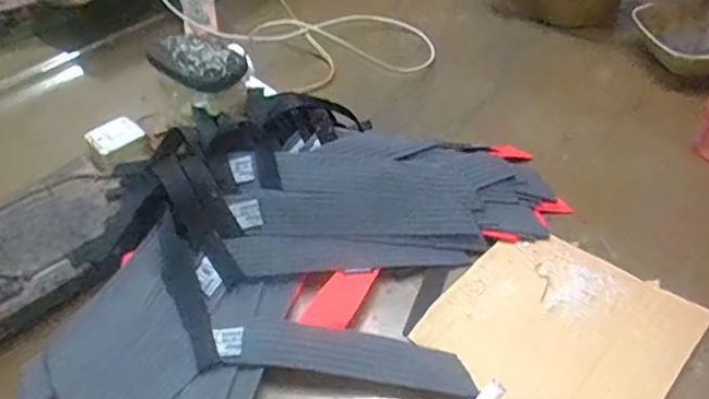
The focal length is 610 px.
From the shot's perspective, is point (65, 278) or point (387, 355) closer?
point (387, 355)

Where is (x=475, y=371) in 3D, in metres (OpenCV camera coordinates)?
(0.085, 0.119, 0.427)

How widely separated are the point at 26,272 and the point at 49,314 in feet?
0.155

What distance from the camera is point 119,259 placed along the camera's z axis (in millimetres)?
504

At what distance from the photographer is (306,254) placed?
49.7cm

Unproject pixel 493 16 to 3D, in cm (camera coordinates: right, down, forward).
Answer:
(19.2, -25.3, 84.0)

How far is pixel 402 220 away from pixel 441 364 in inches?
5.12

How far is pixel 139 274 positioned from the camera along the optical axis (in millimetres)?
491

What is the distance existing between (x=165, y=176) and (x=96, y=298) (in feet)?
0.358

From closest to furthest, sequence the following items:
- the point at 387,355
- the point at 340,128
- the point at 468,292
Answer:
the point at 387,355 → the point at 468,292 → the point at 340,128

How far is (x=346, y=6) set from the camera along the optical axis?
3.638ft

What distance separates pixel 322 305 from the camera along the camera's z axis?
1.566 feet

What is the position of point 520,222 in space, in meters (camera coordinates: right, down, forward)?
(0.141, 0.019, 0.518)

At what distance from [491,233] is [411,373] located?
14.9 cm

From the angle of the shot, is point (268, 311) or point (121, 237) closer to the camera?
point (268, 311)

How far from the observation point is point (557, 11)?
2.627 ft

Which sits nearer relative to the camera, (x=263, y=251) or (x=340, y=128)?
(x=263, y=251)

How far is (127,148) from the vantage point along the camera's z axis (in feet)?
1.947

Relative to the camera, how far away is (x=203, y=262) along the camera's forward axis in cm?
47.9

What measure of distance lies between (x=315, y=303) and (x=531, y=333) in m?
0.164

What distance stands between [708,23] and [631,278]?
17.58 inches

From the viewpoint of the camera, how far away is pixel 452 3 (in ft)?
3.536

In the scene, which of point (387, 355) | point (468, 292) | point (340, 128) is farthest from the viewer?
point (340, 128)
